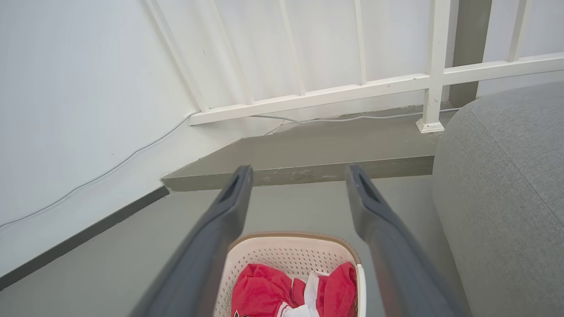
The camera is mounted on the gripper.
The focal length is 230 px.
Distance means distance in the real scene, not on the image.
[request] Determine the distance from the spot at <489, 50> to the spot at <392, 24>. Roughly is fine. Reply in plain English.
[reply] Around 33 cm, point to point.
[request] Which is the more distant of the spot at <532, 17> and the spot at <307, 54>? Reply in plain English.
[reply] The spot at <307, 54> is deeper.
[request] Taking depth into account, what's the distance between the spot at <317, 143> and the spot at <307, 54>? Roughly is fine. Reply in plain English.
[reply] Around 36 cm, point to point.
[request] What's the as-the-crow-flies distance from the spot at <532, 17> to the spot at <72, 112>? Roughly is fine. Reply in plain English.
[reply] My estimate is 134 cm.
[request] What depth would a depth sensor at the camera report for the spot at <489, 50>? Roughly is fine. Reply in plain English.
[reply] That's 70 cm.
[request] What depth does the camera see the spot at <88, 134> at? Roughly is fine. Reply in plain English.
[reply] About 75 cm from the camera.
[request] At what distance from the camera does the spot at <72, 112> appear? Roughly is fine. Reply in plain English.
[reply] Roughly 70 cm.
